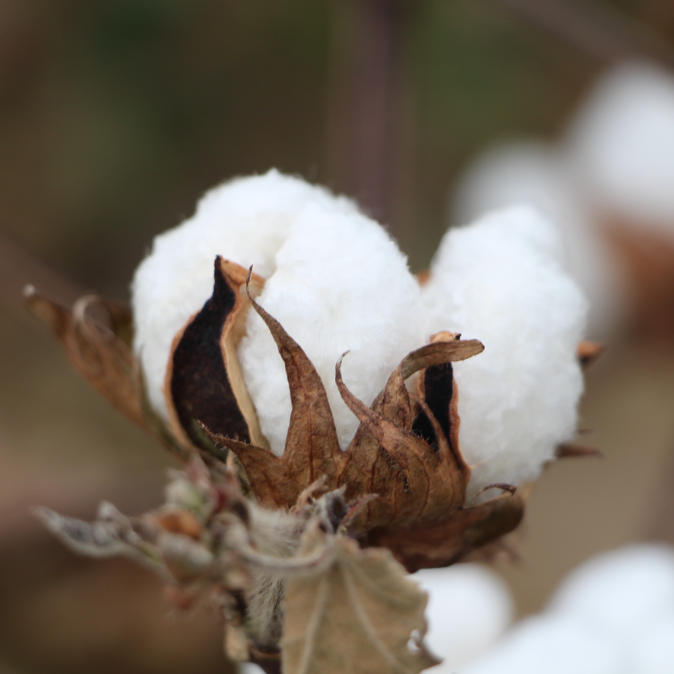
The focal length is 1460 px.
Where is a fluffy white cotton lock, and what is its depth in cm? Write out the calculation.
Location: (298, 290)
Endpoints: (143, 262), (426, 326)
Size in the image = √((426 - 143)² + (326 - 262)²) = 290 px
Physical size ≈ 3.8 cm
Distance from the camera = focal length · physical size / size in the image = 1460 · 3.8 / 290 = 19.1 cm
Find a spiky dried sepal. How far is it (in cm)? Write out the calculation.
Location: (370, 449)
Endpoints: (206, 428), (459, 455)
Size in the image = √((459 - 206)² + (455 - 428)²) = 254 px
Physical size ≈ 3.3 cm
Distance from the camera = focal length · physical size / size in the image = 1460 · 3.3 / 254 = 19.0 cm
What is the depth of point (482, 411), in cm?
19.4
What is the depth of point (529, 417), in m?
0.196
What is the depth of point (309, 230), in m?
0.193
